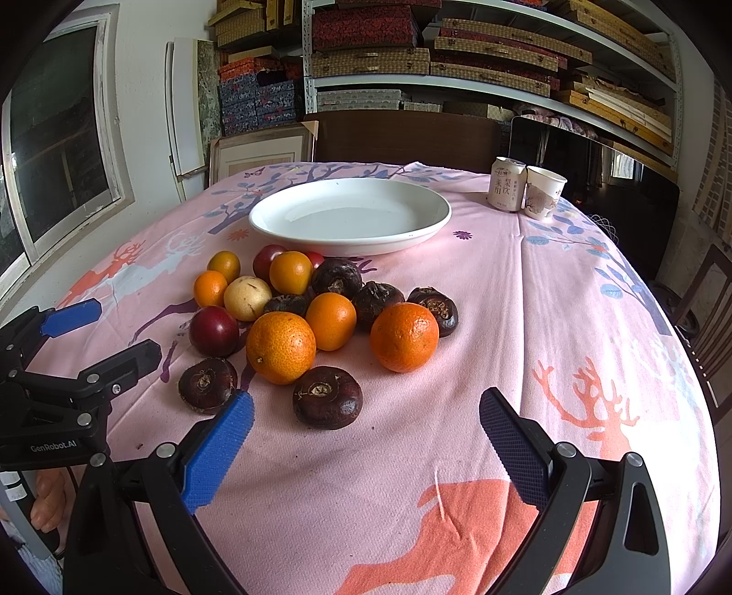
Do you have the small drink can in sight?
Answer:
Yes.
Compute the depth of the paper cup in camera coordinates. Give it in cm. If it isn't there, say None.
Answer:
36.3 centimetres.
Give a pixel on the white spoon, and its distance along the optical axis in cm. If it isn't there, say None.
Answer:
None
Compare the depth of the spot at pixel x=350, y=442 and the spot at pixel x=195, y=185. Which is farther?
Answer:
The spot at pixel x=195, y=185.
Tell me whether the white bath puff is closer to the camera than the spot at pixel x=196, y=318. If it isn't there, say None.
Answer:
None
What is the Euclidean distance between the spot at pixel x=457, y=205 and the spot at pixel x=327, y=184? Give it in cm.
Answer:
21.8 centimetres.
